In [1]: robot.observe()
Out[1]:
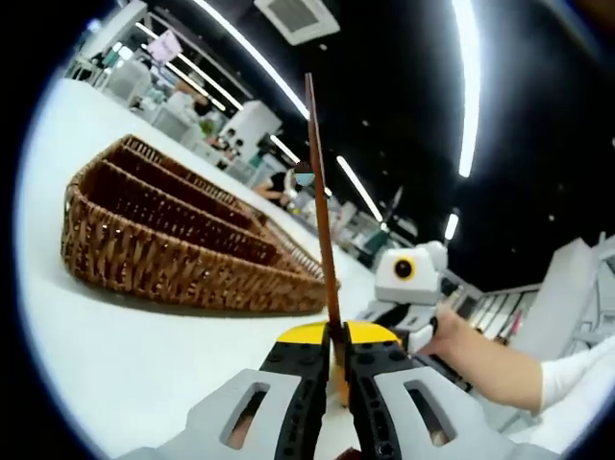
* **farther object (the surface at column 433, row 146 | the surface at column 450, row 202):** The surface at column 450, row 202.
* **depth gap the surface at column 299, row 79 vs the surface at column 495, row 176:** 1.9 ft.
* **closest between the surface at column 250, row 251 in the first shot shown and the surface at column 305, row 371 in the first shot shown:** The surface at column 305, row 371 in the first shot shown.
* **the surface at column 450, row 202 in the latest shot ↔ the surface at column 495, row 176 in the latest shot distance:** 4.2 ft.
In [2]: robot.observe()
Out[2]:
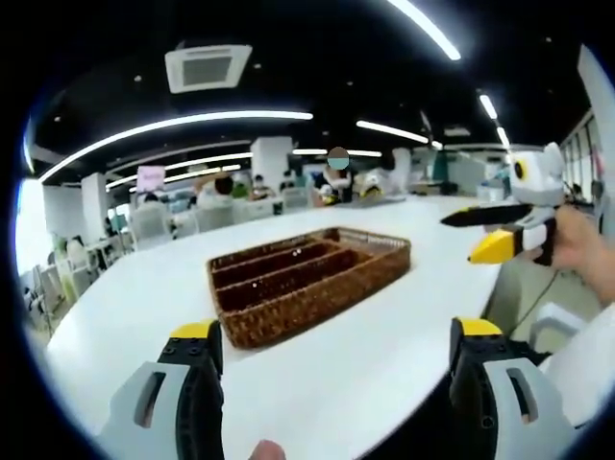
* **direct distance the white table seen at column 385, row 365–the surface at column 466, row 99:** 14.1 ft.
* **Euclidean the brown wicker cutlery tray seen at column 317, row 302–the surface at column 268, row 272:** 0.5 ft.
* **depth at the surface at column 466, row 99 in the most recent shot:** 8.0 ft.
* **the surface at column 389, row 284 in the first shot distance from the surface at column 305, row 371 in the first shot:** 0.6 ft.
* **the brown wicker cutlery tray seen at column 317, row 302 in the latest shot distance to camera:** 0.8 ft.
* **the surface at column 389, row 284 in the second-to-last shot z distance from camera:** 0.7 ft.
